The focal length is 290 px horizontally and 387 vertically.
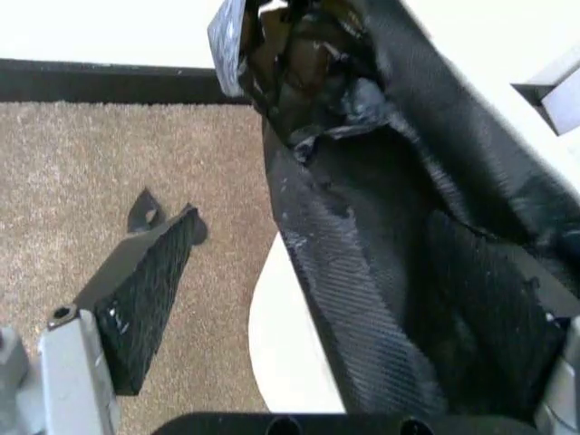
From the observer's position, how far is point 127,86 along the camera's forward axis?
1.345ft

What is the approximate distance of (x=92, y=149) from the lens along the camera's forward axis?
39.6 cm

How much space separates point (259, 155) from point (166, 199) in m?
0.153

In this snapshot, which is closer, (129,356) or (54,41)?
(129,356)

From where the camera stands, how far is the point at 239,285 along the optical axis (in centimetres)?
40.5

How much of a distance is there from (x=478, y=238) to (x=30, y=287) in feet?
1.397

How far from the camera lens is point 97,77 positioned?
0.388 meters

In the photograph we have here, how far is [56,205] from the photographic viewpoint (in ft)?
1.185

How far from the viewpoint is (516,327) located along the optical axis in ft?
0.262

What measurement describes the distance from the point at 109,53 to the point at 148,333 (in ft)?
1.280

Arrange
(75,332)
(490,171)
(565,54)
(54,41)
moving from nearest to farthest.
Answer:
(75,332) < (490,171) < (54,41) < (565,54)

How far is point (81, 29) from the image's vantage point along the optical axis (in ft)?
1.125

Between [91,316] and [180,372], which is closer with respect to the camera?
[91,316]

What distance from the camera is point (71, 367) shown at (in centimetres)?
6.2

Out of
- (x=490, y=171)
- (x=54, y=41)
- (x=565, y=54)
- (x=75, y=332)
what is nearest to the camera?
(x=75, y=332)

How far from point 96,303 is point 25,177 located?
40.1 centimetres

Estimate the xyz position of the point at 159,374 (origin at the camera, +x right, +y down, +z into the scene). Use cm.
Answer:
(-15.1, 13.6, 34.3)

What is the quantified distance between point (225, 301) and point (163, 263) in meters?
0.303

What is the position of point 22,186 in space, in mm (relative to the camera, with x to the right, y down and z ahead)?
(-325, -31, 356)

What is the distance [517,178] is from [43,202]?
1.507ft

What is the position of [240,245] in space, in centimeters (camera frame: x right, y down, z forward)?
(-6.8, 2.7, 42.3)

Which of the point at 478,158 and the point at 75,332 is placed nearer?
the point at 75,332

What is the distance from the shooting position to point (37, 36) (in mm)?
338
